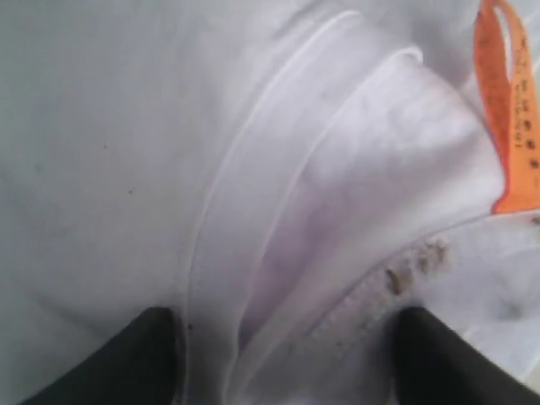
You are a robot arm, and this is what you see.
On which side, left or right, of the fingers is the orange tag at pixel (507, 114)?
Right
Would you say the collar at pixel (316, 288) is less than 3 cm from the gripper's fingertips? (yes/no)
Yes
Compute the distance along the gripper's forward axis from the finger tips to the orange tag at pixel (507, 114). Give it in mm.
~12 mm
